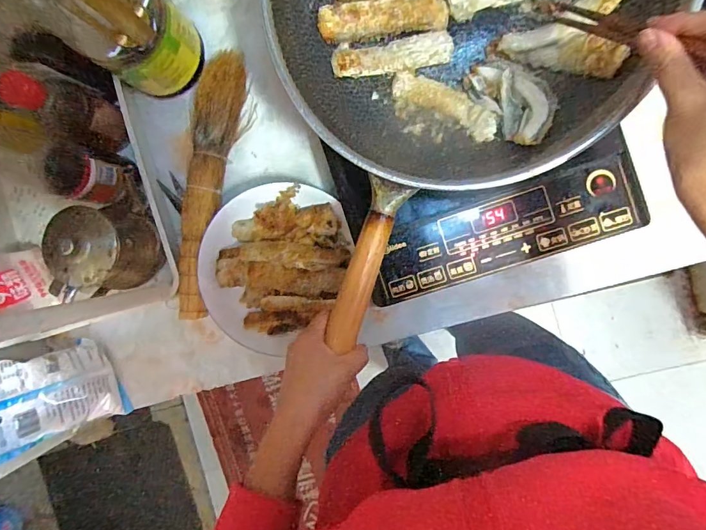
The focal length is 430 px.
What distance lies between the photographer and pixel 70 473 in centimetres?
146.5

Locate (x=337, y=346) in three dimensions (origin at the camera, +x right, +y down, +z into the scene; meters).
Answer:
(-0.015, 0.072, 0.382)

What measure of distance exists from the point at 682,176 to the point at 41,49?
55.7cm

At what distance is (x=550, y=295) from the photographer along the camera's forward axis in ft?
1.621

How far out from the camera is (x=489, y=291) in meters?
0.503

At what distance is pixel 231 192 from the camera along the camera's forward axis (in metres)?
0.506

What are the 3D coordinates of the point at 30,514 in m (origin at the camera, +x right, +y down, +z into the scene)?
(-1.072, 0.828, 1.358)

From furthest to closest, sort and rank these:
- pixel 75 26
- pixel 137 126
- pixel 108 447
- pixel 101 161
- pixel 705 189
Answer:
pixel 108 447 > pixel 137 126 > pixel 101 161 > pixel 75 26 > pixel 705 189

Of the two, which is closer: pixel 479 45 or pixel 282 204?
pixel 479 45

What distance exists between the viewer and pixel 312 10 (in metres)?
0.401

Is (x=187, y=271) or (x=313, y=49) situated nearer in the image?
(x=313, y=49)

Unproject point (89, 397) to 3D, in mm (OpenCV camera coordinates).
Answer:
(-316, 158, 493)

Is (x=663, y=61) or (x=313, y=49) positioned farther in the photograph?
(x=313, y=49)

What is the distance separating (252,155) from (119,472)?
161.3cm

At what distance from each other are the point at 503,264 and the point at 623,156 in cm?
15.0

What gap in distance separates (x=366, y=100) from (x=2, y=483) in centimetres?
168.3

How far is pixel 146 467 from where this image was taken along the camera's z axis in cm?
163.7

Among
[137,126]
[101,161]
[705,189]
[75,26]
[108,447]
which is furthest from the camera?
[108,447]

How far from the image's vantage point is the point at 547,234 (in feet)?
1.434

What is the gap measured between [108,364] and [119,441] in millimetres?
1286

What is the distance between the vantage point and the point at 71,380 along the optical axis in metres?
0.485

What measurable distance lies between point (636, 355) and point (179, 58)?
1.262 metres

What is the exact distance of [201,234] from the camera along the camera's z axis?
1.551ft
